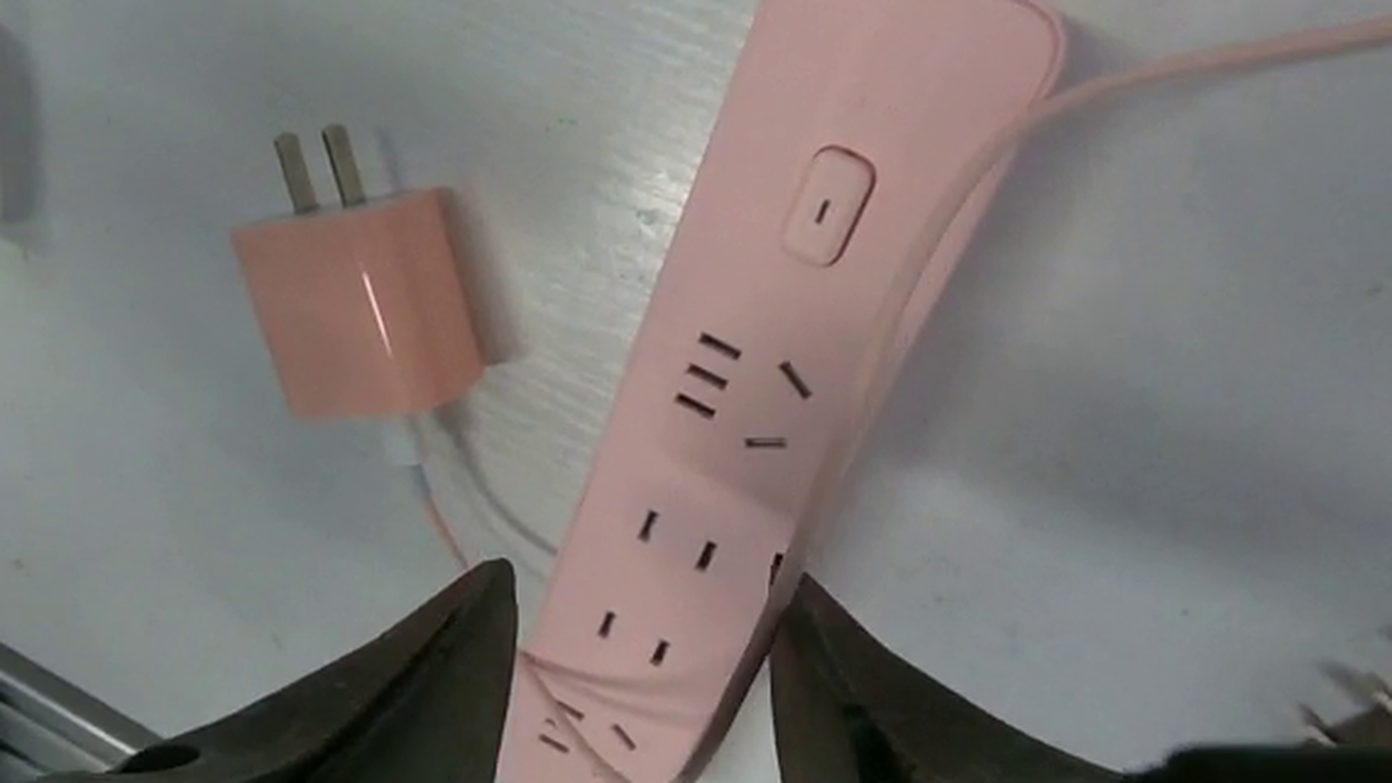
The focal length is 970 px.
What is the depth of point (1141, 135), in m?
0.155
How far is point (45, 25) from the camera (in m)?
0.219
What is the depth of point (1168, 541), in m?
0.183
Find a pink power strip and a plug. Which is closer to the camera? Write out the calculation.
Pink power strip: pixel (889, 52), depth ≈ 13.8 cm
Plug: pixel (355, 282), depth ≈ 19.1 cm
Comparison: 13.8 < 19.1
Closer to the camera: pink power strip
